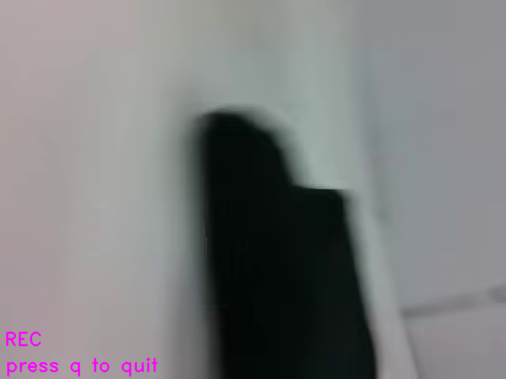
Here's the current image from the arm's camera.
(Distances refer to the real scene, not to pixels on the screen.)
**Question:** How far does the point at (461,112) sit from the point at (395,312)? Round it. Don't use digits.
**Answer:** forty-three centimetres

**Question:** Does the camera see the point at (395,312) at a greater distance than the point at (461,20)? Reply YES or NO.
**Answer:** NO

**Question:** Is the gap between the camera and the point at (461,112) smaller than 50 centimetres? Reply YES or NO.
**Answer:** NO

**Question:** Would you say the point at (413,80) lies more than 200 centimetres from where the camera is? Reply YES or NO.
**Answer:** NO

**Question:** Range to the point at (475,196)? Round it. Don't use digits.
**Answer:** ninety centimetres

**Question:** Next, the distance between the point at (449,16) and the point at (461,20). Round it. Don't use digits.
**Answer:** three centimetres

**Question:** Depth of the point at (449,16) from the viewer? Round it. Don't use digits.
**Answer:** one hundred three centimetres

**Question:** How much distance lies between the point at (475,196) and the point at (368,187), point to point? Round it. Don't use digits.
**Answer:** twenty-one centimetres

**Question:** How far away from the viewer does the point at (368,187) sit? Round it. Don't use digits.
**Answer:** eighty-six centimetres

